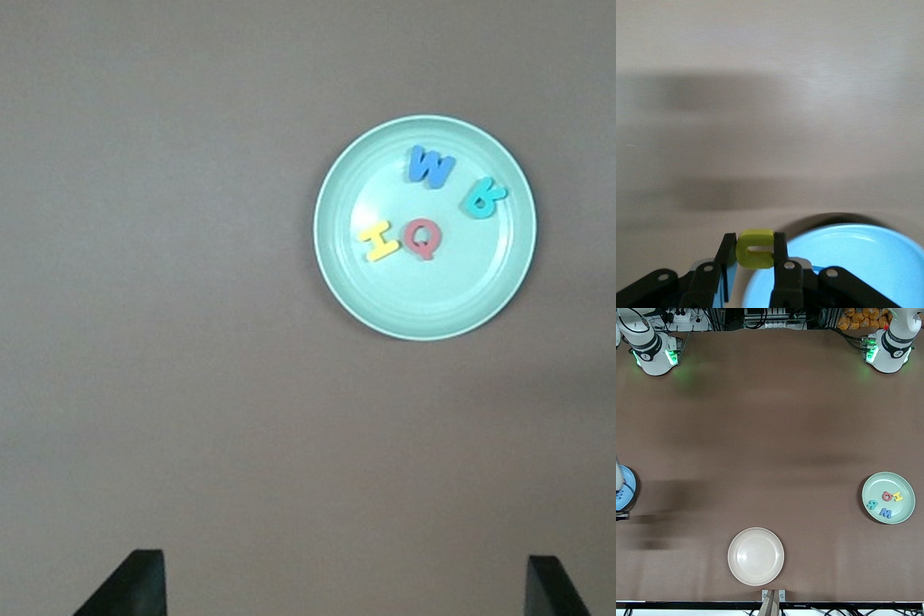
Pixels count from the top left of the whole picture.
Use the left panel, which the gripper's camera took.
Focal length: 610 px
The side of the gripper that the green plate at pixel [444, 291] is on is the right.
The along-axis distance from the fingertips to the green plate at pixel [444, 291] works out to 42.3 centimetres.
